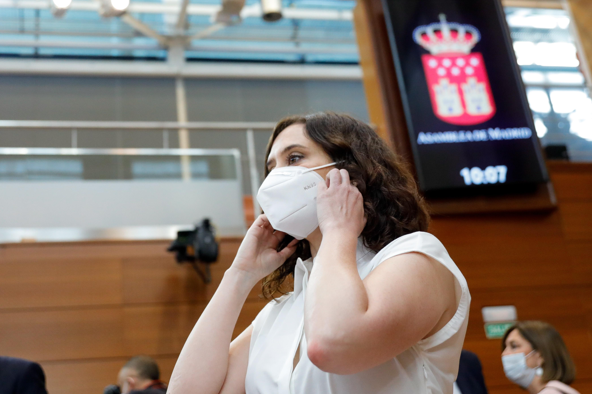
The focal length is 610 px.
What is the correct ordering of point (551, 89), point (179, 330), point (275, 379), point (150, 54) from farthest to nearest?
point (150, 54)
point (551, 89)
point (179, 330)
point (275, 379)

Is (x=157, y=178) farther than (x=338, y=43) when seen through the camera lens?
No

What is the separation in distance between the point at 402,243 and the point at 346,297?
0.62 feet

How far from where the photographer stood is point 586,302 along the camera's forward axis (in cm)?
500

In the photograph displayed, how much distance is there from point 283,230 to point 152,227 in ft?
12.8

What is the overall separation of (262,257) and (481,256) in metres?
3.90

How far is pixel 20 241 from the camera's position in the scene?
4756mm

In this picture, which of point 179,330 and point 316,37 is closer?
point 179,330

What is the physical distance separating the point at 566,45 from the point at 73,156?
16.7 feet

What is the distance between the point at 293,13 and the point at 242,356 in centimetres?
908

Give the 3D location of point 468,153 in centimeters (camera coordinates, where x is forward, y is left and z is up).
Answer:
(487, -139, 35)

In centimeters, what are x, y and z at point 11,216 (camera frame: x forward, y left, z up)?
(487, 224, -15)

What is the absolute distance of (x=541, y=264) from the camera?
5.04 m

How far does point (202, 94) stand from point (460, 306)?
9.62 m

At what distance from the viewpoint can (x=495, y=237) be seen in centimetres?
502

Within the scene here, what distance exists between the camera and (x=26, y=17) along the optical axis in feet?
31.6

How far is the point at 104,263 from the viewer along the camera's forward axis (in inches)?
188

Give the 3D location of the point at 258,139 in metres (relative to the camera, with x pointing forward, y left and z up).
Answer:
(6.31, 0.38, 0.60)

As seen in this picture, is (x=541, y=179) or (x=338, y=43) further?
(x=338, y=43)

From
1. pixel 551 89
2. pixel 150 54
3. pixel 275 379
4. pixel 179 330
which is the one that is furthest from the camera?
pixel 150 54

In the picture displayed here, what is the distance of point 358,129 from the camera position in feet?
4.58

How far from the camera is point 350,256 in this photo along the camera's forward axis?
3.46 feet

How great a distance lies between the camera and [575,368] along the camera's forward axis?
8.96 ft
